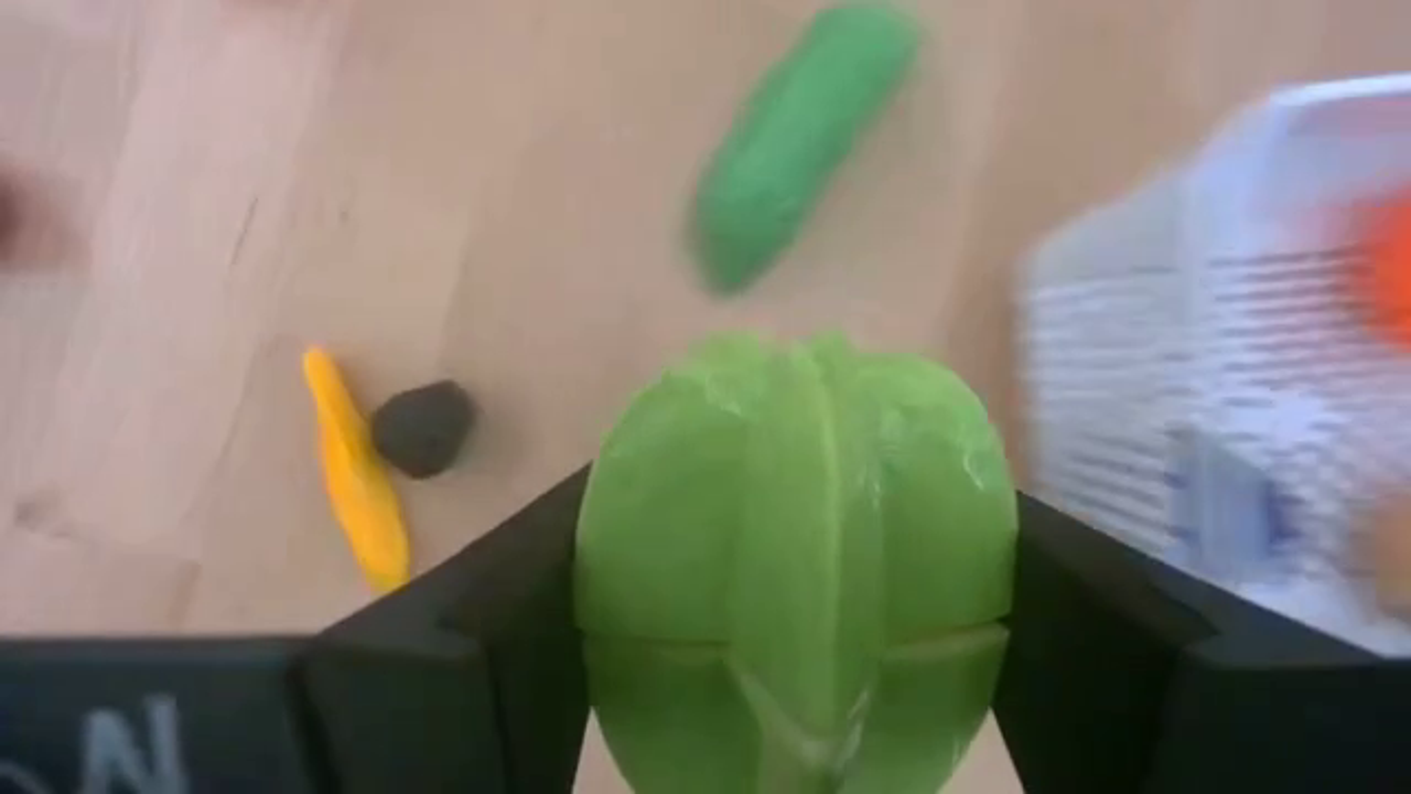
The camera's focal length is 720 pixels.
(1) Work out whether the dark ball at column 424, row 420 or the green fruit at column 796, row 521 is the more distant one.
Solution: dark ball
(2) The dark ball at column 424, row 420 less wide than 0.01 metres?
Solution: no
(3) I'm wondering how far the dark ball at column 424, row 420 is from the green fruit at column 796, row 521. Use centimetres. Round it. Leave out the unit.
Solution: 14
